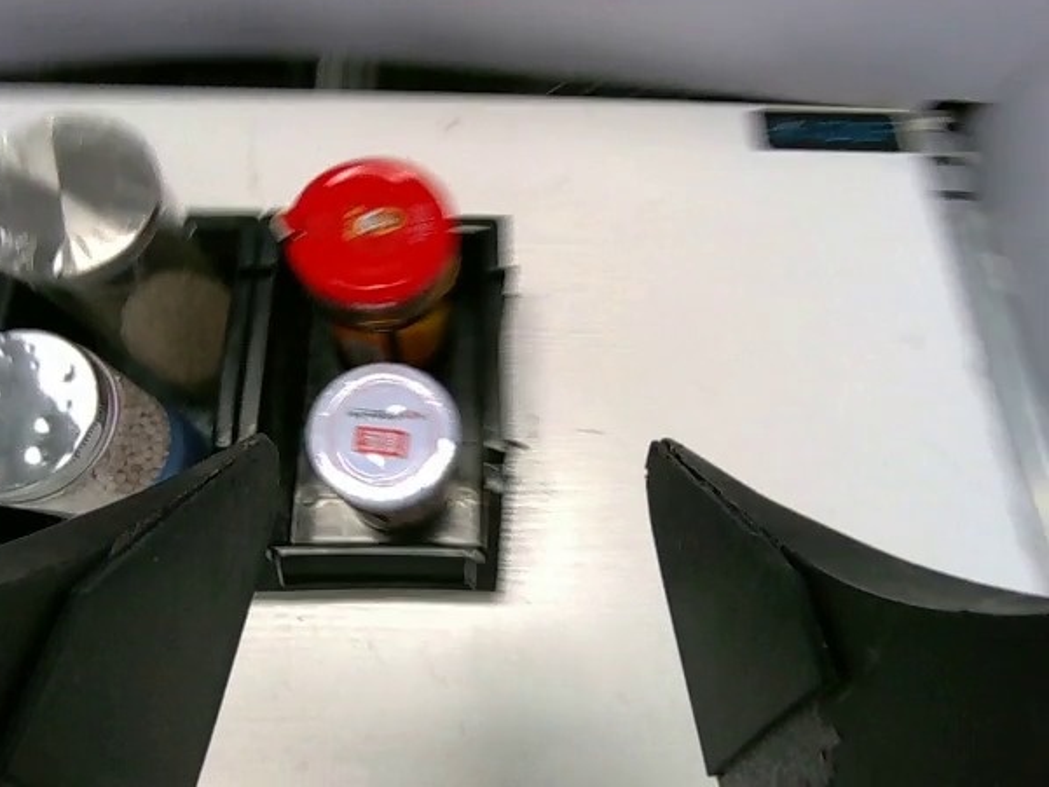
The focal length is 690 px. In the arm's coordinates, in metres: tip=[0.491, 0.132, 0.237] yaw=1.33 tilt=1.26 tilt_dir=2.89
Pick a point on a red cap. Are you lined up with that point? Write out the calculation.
Red cap: at (369, 238)
Where the gripper would land if lowered straight down: (464, 551)
Gap right in the picture ≈ -0.039 m
Gap up in the picture ≈ 0.104 m
Picture right, in the arm's axes = (cos(yaw), sin(yaw)) = (cos(1.33), sin(1.33)) = (0.238, 0.971)
Picture up, in the arm's axes = (-sin(yaw), cos(yaw)) = (-0.971, 0.238)
Move = gap right × picture right + gap up × picture up = -0.039 × (0.238, 0.971) + 0.104 × (-0.971, 0.238) = (-0.110, -0.013) m
New position = tip + move = (0.491, 0.132) + (-0.110, -0.013) = (0.381, 0.119) m
Length of the move = √((-0.110)² + (-0.013)²) = 0.111 m
Lined up (within 0.02 m)? 0.111 ≥ 0.02, so no
